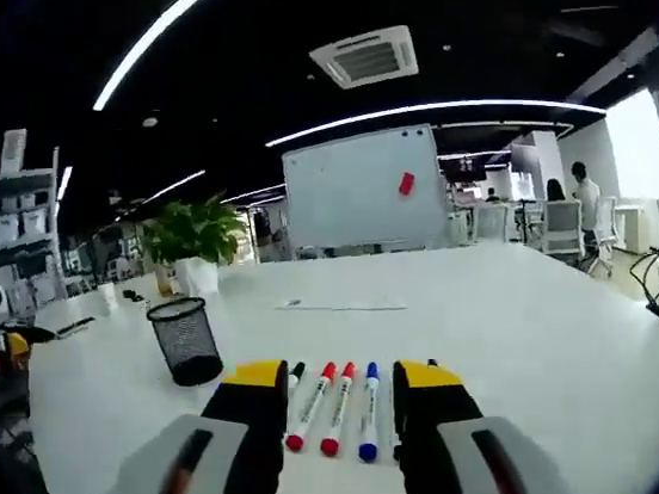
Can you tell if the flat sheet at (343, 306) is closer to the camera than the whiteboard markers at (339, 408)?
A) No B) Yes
A)

